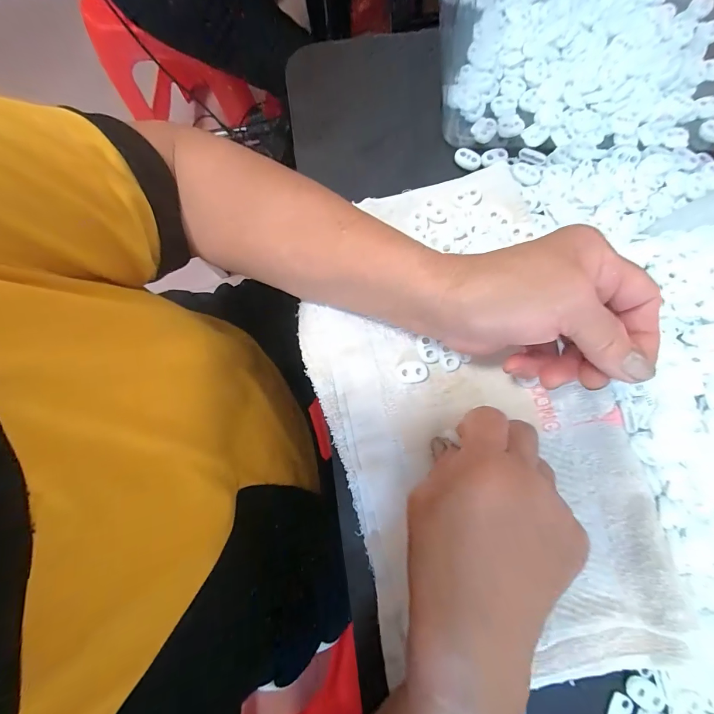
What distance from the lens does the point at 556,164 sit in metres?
0.275

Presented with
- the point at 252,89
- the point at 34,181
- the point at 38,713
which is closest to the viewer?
the point at 38,713

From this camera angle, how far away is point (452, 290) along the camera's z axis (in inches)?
6.96

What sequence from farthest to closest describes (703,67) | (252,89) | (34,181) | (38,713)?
1. (252,89)
2. (703,67)
3. (34,181)
4. (38,713)

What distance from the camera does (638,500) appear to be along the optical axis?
232 millimetres

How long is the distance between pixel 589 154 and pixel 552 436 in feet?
0.745

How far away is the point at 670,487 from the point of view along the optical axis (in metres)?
0.221

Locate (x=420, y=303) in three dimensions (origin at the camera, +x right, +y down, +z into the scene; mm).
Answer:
(35, -29, 188)

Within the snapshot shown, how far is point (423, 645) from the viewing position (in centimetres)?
15.5

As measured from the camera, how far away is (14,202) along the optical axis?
17.5 centimetres

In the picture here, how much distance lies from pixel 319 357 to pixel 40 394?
6.03 inches

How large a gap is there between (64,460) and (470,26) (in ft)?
1.380

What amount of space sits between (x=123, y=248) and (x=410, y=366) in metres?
0.201

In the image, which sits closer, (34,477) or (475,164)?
(34,477)

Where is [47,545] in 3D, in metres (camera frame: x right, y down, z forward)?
(-0.128, 0.077, 0.156)

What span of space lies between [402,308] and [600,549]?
0.211 meters

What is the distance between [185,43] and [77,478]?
865 millimetres

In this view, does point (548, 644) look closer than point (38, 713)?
No

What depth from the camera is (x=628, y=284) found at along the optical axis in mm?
176

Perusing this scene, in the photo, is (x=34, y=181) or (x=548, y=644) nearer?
(x=34, y=181)

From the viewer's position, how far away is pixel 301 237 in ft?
0.699

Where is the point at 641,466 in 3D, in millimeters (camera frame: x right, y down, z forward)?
(191, 73, 233)

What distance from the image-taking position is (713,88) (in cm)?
28.3
